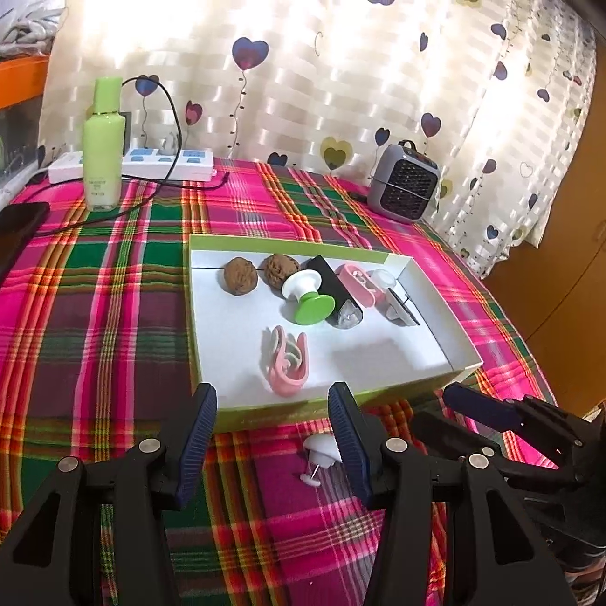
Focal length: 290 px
Question: Across the image, toward the green-rimmed box at (384, 361), which way does the green bottle need to go? Left or right?
Answer: right

Question: When the walnut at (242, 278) is moved to the green bottle, does it go right or left in the photo?
Answer: left

Question: Looking at this image, is the green-rimmed box at (384, 361) placed to the right or the left of the power strip?
Answer: right

Question: if the fingers only open to 1 centimetre, is the walnut narrow enough for them?
Answer: No.

Question: In the image, is the green bottle down or up with respect to the walnut?
Answer: up

Question: vertically in the picture, does the power strip go down or up to reach the walnut?
Answer: down

Question: What is the depth of the power strip relative to the green bottle, as seen from the camera: closer or farther?
Answer: farther

